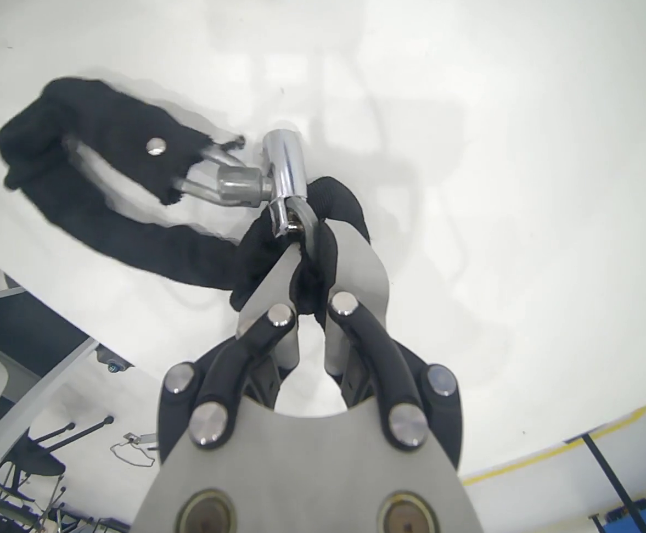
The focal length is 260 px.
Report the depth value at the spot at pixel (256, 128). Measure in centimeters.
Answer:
Estimated at 12.1 centimeters.
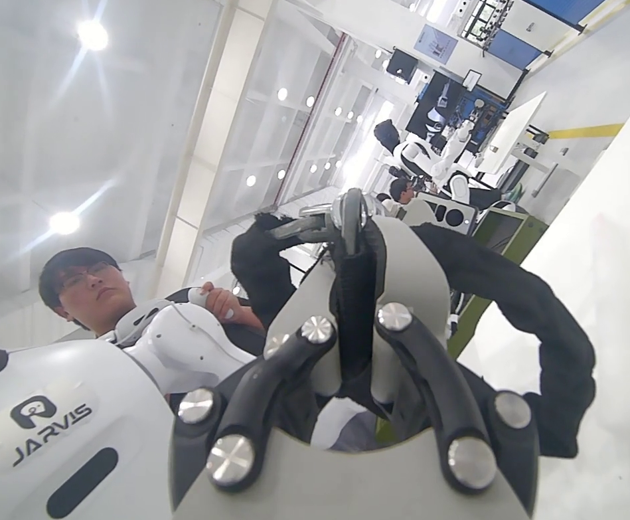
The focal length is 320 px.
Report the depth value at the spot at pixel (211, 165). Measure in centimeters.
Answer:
Estimated at 423.8 centimeters.
